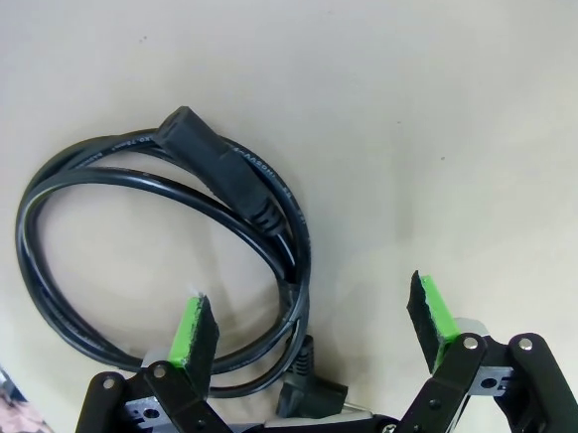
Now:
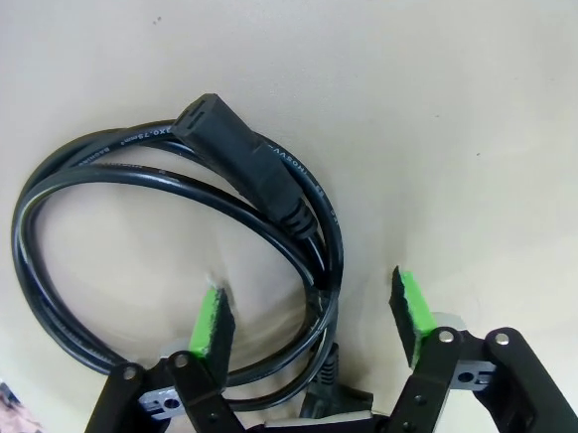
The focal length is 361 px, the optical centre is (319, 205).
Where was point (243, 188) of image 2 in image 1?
[215, 189]
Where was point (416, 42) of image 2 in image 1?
[378, 53]
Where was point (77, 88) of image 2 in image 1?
[75, 99]
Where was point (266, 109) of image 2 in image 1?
[240, 118]
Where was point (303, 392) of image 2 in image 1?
[280, 382]
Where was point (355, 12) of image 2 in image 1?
[319, 27]
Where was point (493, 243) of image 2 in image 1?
[461, 244]
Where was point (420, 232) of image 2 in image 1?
[387, 232]
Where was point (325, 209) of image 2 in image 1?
[292, 208]
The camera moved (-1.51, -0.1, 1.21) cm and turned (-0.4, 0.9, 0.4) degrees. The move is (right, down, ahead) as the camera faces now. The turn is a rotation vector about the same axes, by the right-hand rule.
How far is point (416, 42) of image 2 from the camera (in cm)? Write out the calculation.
Match in image 1: (378, 53)
Lens distortion: too large to triangulate
Estimated depth ≈ 12.1 cm
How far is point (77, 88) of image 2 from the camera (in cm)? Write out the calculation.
Match in image 1: (75, 99)
Lens distortion: too large to triangulate
Estimated depth ≈ 11.6 cm
